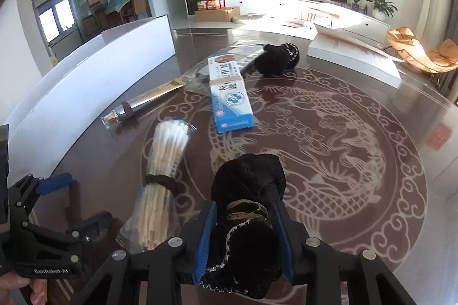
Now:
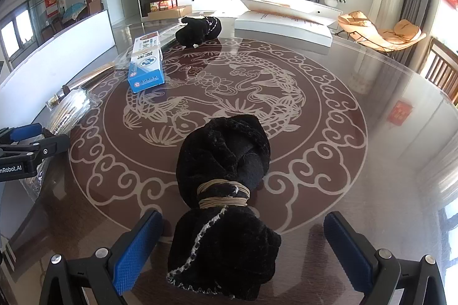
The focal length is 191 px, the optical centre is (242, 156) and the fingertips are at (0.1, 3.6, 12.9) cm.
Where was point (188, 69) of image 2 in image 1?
[276, 111]
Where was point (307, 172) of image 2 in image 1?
[383, 243]
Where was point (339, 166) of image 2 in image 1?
[404, 237]
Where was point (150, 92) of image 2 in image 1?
[238, 135]
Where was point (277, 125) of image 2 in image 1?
[365, 196]
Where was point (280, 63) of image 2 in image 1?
[361, 113]
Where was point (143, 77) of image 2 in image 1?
[233, 119]
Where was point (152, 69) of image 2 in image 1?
[243, 111]
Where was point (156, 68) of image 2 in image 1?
[248, 112]
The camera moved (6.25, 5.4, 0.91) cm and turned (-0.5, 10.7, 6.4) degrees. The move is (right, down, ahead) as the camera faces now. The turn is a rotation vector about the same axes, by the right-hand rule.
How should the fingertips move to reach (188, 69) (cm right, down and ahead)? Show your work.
Match in image 1: (276, 111)
Lens distortion: too large to triangulate
Depth by eye ≈ 22.7 cm
Right of the camera ≈ -7.0 cm
Down from the camera ≈ -11.5 cm
From the fingertips = (right, down, depth) - fingertips = (-7.0, -11.5, 22.7) - (0.1, 3.6, 12.9) = (-7.1, -15.1, 9.8) cm
Would closing now pinch that exact spot? no
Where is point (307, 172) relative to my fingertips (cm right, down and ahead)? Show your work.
Match in image 1: (383, 243)
Lens distortion: too large to triangulate
Depth by eye ≈ 14.2 cm
Right of the camera ≈ 5.1 cm
Down from the camera ≈ 1.2 cm
From the fingertips = (right, down, depth) - fingertips = (5.1, 1.2, 14.2) - (0.1, 3.6, 12.9) = (5.0, -2.4, 1.3) cm
Would closing now pinch that exact spot? no
